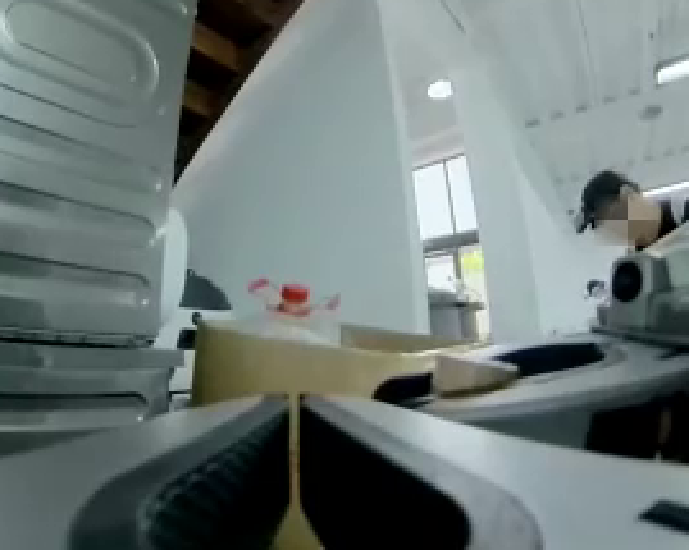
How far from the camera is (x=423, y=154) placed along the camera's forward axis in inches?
148.85

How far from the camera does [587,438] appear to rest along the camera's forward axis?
9.1 centimetres

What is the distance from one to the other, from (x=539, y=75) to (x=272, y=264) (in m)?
2.59

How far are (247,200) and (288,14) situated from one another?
2.907ft

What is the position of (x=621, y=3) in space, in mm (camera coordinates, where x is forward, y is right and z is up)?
(1838, 1832, 1624)

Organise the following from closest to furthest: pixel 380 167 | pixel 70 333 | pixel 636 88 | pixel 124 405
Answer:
1. pixel 70 333
2. pixel 124 405
3. pixel 380 167
4. pixel 636 88

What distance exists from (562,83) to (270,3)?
2511mm

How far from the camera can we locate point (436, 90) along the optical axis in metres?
2.56

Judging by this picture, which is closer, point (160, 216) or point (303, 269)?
point (160, 216)

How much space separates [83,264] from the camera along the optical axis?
47.0 cm

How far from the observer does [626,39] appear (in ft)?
7.13

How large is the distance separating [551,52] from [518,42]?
1.071 ft

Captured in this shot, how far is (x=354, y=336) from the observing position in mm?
1140

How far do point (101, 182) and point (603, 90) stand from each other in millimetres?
3790

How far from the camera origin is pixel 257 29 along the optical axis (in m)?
1.50

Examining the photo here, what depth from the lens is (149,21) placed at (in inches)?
22.13

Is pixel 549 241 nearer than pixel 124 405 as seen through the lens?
No

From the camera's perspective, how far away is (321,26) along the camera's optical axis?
5.006ft

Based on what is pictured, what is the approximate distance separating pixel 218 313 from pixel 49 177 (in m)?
0.98

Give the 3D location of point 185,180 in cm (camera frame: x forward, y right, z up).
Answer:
(195.0, -86.9, 50.7)

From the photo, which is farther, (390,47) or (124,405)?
(390,47)

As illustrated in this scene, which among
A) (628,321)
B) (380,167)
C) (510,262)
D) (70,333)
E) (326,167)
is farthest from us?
(510,262)

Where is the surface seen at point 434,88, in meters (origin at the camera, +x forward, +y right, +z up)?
(2.530, 0.667, 1.311)
